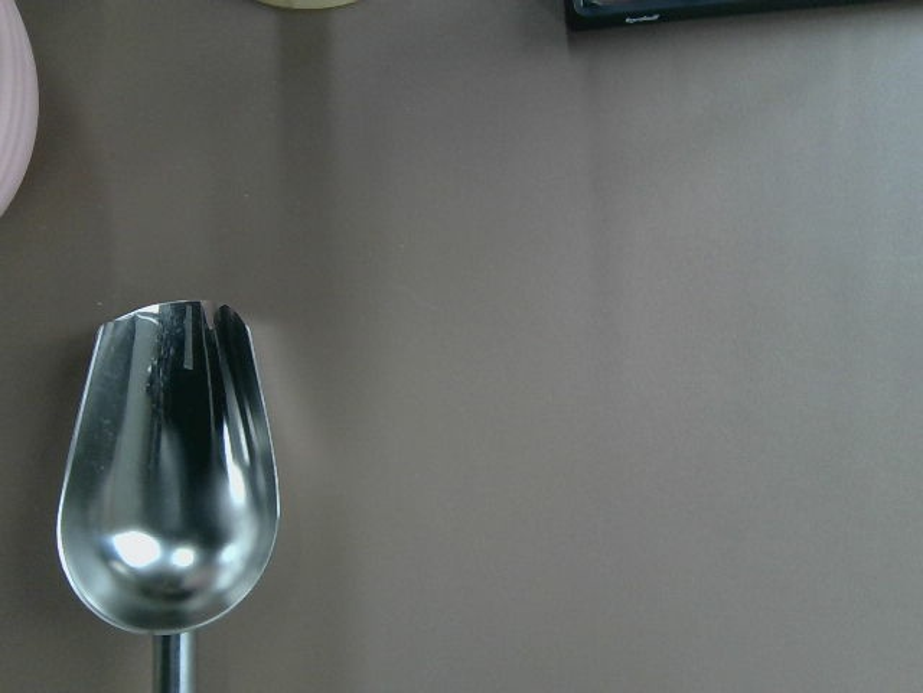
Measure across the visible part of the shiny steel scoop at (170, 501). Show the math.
Real size ≈ 14.6 cm
Endpoints: (149, 632), (203, 305)
Size in pixels = sqrt((203 - 149)^2 + (632 - 305)^2) = 331 px
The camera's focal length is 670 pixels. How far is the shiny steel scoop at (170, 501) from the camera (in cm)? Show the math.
Distance = focal length * real size / size in pixels = 670 * 14.6 / 331 = 29.6 cm
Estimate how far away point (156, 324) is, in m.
0.311
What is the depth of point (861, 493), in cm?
33.6
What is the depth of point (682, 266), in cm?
32.9
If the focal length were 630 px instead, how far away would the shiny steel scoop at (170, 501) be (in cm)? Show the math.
Distance = focal length * real size / size in pixels = 630 * 14.6 / 331 = 27.8 cm
